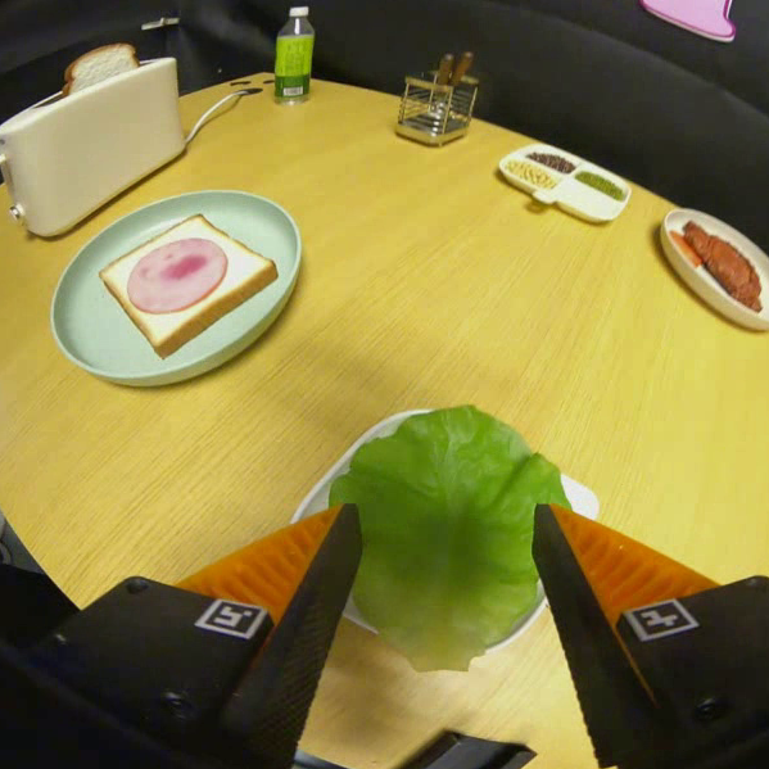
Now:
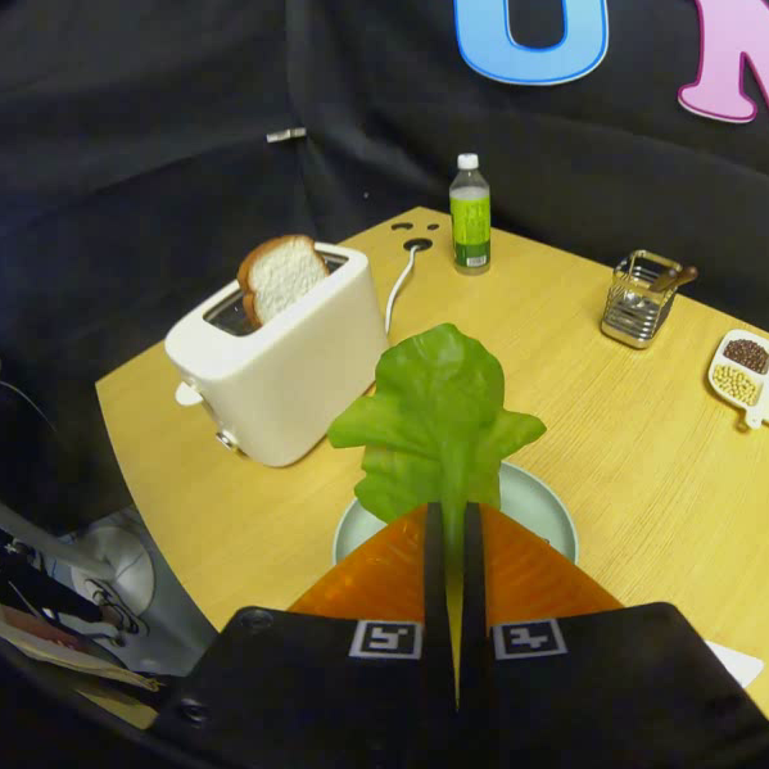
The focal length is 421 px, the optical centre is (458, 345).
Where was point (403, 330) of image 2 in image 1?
[203, 141]
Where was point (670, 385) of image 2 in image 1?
[459, 170]
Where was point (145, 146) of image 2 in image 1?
[49, 44]
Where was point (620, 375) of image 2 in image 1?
[406, 159]
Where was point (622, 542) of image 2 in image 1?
[369, 282]
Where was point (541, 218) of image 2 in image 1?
[371, 71]
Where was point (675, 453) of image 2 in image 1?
[449, 219]
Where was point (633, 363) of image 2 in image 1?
[423, 155]
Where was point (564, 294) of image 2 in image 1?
[370, 114]
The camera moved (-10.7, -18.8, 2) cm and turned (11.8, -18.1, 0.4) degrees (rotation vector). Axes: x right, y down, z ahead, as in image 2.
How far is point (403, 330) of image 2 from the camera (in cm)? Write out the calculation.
Match in image 1: (203, 141)
Lens distortion: too large to triangulate
Depth by eye ≈ 57.6 cm
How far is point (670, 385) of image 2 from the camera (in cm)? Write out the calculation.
Match in image 1: (459, 170)
Lens distortion: too large to triangulate
Depth by eye ≈ 45.6 cm
